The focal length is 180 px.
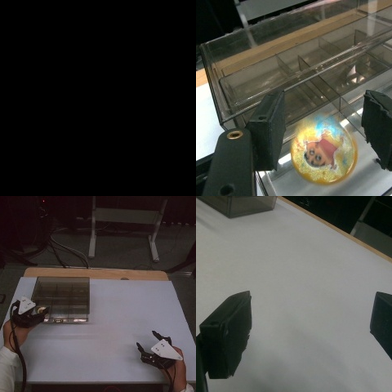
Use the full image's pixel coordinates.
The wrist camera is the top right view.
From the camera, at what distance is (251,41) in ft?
0.706

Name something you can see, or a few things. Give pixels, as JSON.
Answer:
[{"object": "round orange ball", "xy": [323, 154]}]

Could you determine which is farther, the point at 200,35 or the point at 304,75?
the point at 200,35

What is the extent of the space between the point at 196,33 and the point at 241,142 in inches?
67.08

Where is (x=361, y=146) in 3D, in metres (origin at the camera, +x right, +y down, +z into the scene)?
(0.075, 0.054, 0.191)

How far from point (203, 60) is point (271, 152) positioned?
14.2 cm

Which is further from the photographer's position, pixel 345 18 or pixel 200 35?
pixel 200 35

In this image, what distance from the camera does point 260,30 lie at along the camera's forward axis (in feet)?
0.709

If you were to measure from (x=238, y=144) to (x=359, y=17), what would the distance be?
0.888 ft

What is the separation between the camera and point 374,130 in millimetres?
85

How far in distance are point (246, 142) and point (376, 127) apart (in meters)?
0.059

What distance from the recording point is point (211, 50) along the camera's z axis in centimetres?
20.3

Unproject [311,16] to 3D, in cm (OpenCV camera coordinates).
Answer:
(2.3, -10.7, 23.2)

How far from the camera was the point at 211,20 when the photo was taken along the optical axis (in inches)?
54.22

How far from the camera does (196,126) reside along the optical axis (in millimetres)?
260

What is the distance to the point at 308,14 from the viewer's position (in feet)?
0.754

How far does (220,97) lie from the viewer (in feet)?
0.433

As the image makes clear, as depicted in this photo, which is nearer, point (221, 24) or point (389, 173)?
point (389, 173)
